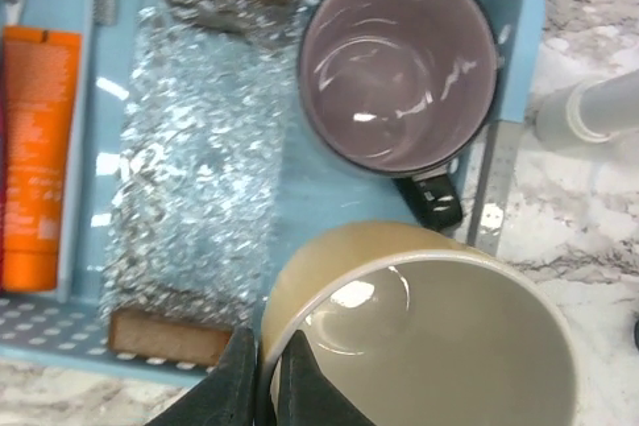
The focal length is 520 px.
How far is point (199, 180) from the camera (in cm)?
24.2
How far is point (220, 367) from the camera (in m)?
0.110
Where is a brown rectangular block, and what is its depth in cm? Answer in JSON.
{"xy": [138, 333], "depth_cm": 24.2}
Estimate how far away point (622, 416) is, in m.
0.338
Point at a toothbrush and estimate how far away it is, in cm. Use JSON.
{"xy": [100, 0], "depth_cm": 29.6}
